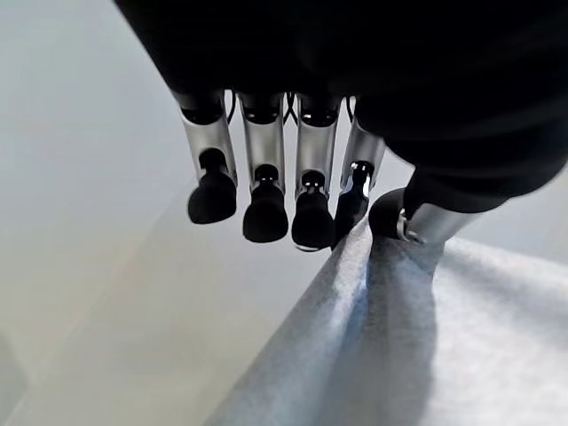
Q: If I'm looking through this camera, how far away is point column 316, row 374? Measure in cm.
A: 9.1
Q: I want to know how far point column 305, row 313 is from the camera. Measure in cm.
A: 9.8
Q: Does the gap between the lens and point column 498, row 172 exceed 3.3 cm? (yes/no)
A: Yes
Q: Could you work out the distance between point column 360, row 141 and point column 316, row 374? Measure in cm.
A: 9.5
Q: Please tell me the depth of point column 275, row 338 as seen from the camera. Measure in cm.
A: 9.8
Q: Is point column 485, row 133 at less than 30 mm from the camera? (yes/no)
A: No
